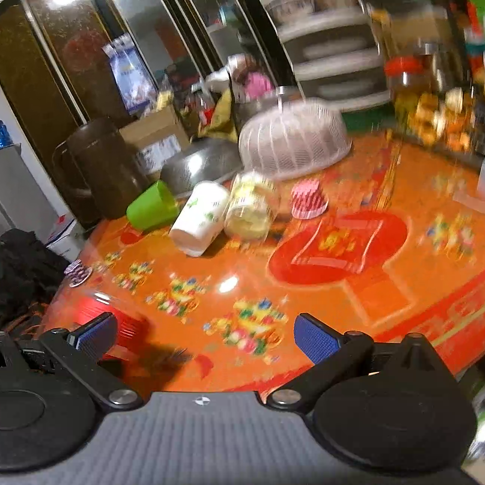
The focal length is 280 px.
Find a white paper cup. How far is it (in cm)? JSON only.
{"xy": [198, 224], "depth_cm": 35.0}
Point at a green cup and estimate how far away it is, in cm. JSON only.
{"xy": [155, 207], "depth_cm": 48.7}
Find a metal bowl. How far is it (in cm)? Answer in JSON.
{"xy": [210, 159], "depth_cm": 59.1}
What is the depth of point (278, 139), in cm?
43.1
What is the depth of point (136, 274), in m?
0.420
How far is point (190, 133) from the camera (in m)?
0.788
